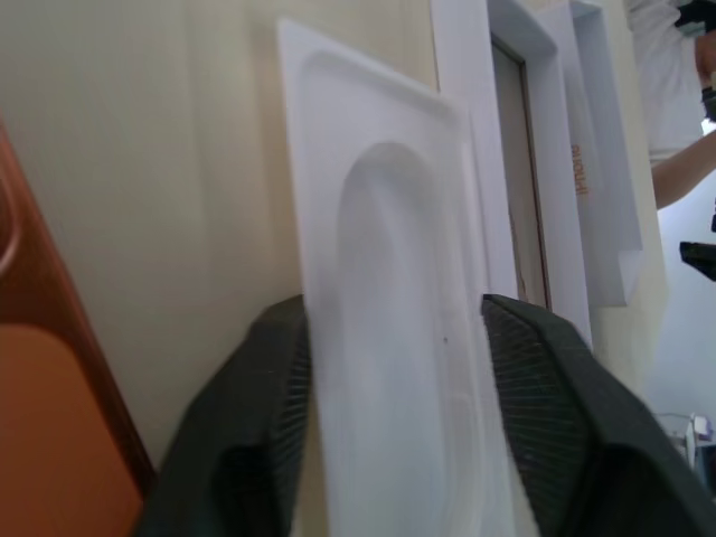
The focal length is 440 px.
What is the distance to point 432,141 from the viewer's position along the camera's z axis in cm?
14.4

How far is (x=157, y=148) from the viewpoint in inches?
3.30

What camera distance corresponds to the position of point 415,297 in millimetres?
138

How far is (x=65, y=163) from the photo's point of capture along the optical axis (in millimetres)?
71

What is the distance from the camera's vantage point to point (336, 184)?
105 millimetres

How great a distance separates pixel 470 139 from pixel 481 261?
4.3 centimetres

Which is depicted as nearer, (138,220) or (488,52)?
(138,220)

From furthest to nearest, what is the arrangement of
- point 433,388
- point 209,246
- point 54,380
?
point 433,388 → point 209,246 → point 54,380

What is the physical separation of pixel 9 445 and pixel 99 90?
5.8 cm

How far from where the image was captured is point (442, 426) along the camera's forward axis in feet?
0.461

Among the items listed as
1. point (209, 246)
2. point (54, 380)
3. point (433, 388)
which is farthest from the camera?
point (433, 388)

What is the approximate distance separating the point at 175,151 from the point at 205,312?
0.106ft

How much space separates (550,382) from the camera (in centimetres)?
6.9

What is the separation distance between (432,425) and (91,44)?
127mm

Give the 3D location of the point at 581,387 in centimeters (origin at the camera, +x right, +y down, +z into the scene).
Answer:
(3.2, 1.7, 6.4)

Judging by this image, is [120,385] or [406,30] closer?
[120,385]

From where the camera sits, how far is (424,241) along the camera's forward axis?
14.4 centimetres

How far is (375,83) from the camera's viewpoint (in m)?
0.125

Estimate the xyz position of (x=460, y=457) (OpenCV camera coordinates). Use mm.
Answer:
(33, 61, 143)

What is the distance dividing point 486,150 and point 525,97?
110mm

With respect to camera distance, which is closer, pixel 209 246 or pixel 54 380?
pixel 54 380

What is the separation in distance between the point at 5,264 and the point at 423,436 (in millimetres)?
112

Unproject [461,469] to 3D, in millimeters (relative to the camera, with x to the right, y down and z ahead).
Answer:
(33, 65, 143)
